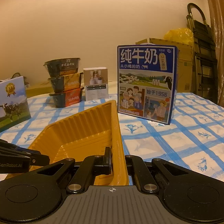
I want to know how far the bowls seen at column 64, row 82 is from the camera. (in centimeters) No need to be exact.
62

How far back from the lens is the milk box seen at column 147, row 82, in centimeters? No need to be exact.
44

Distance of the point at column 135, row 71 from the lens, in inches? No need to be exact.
18

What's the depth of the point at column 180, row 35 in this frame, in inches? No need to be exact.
39

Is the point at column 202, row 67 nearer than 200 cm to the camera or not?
Yes

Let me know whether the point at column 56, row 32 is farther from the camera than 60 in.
No

